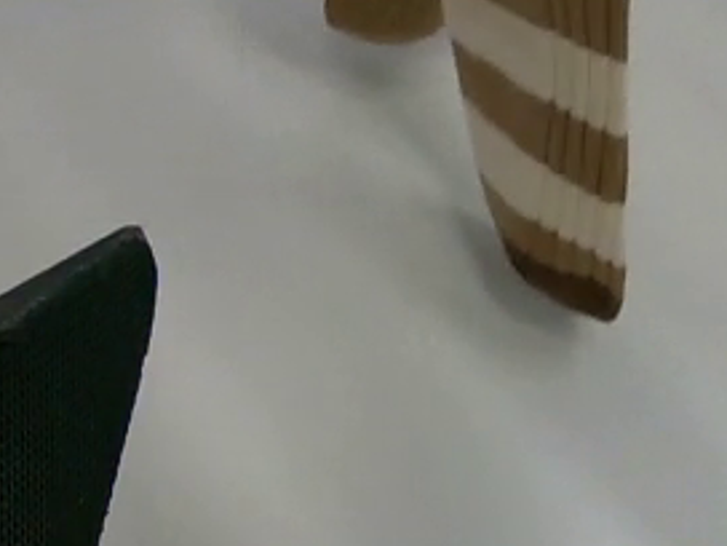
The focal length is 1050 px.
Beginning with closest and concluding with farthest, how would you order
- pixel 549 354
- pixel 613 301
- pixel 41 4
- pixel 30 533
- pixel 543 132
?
1. pixel 30 533
2. pixel 543 132
3. pixel 613 301
4. pixel 549 354
5. pixel 41 4

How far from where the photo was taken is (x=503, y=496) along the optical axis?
0.33 metres

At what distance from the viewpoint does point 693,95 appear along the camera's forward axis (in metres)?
0.40

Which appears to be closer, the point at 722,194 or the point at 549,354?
the point at 549,354

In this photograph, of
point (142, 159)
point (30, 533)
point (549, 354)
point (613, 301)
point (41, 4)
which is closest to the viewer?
point (30, 533)

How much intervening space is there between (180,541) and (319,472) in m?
0.04

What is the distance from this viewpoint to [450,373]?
1.131ft

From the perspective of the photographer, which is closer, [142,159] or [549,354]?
[549,354]

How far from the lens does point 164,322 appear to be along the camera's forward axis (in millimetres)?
350

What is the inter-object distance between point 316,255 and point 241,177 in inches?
1.60

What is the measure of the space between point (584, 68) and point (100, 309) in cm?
16.1

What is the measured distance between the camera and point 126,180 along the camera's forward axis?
37.4 centimetres

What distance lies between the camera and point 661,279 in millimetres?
364

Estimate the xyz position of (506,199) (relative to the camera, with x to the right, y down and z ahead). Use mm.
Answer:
(44, -23, 322)

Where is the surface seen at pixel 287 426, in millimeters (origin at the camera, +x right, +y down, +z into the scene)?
(-22, 46, 335)

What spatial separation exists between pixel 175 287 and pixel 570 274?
0.424ft

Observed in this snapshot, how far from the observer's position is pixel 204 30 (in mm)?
408

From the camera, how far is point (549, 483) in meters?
0.33

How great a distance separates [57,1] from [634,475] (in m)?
0.28

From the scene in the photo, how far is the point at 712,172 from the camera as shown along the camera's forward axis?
387mm

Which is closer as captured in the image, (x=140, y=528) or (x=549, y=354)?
(x=140, y=528)

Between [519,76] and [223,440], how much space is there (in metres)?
0.14

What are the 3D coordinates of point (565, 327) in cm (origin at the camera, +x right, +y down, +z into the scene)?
(6.8, 1.8, 35.4)
